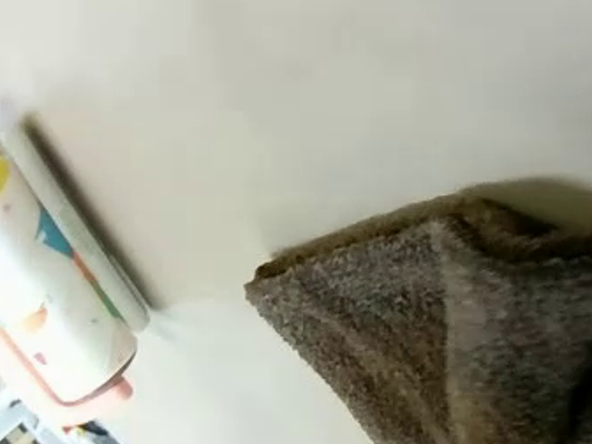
In this image, which is closer: the spot at pixel (504, 194) or the spot at pixel (305, 171)?
Answer: Pretty sure it's the spot at pixel (504, 194).
How far back from the lens is the cloth seen at (585, 388)?
Answer: Close to 0.101 m.
Say the depth of the spot at pixel (37, 161).
Answer: About 0.256 m from the camera.
Could you figure out which of the spot at pixel (224, 383) and the spot at pixel (333, 124) is farther away?
Answer: The spot at pixel (224, 383).
Tell me if the spot at pixel (279, 173) is nearer to the camera than 0.3 m. Yes or no?
Answer: yes
What's the camera depth reading for the spot at pixel (383, 351)?
Answer: The spot at pixel (383, 351) sits about 0.144 m away.
How far does the spot at pixel (305, 171) sit from the cloth seen at (585, 388)?
Answer: Looks like 0.075 m.
